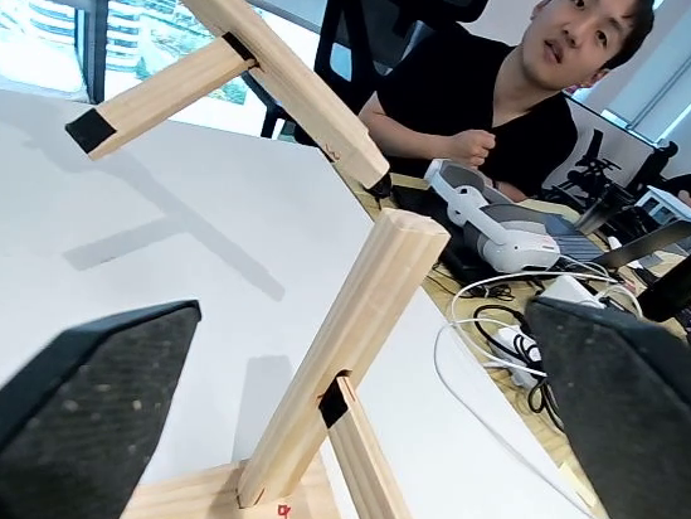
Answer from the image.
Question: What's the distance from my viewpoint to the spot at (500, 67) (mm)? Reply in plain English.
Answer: From the lens, the spot at (500, 67) is about 862 mm away.

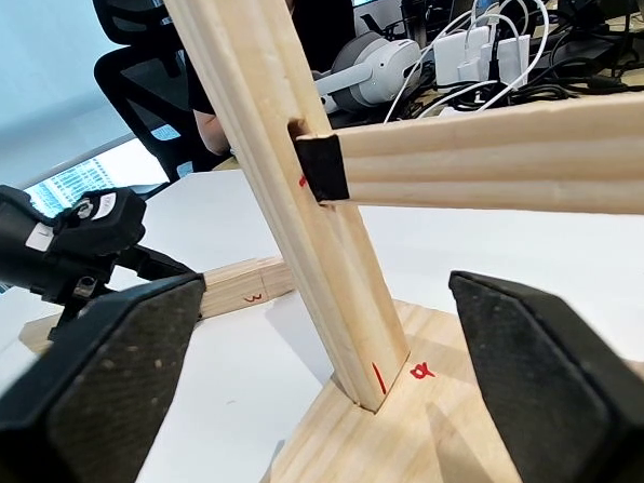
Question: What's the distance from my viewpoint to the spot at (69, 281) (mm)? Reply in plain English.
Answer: From the lens, the spot at (69, 281) is about 219 mm away.

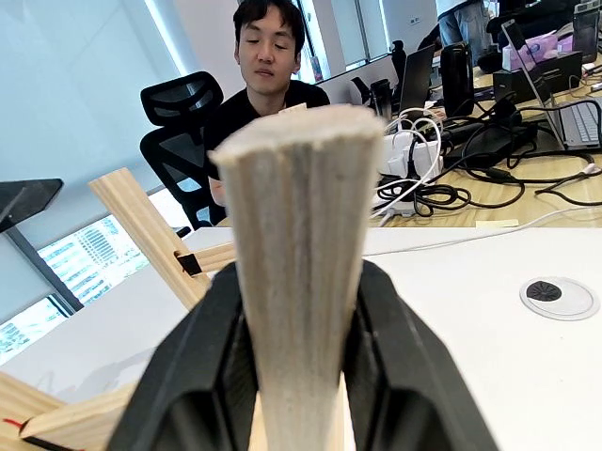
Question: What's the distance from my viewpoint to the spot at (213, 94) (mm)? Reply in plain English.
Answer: From the lens, the spot at (213, 94) is about 1268 mm away.

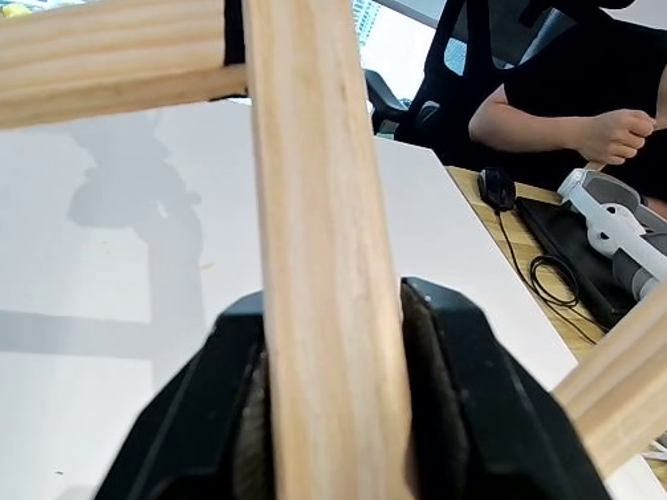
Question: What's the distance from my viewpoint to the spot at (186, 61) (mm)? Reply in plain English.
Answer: From the lens, the spot at (186, 61) is about 103 mm away.

